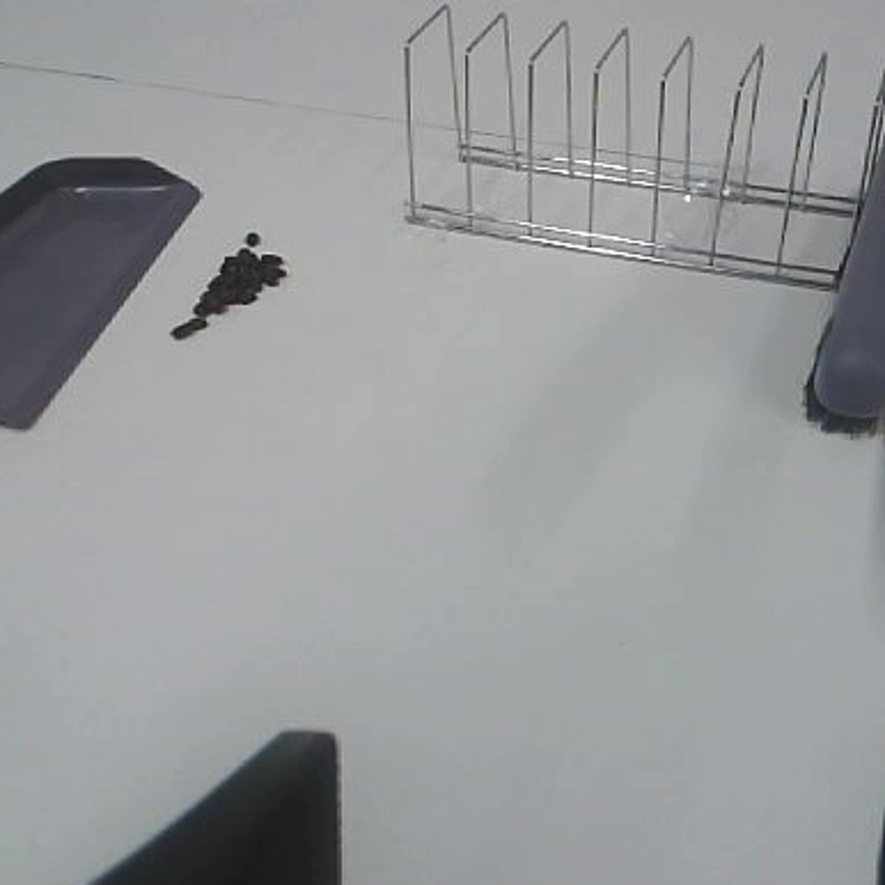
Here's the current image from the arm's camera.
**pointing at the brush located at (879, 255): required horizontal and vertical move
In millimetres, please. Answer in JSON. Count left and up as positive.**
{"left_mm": -116, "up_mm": 3}

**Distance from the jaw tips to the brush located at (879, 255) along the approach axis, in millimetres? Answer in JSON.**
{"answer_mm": 368}

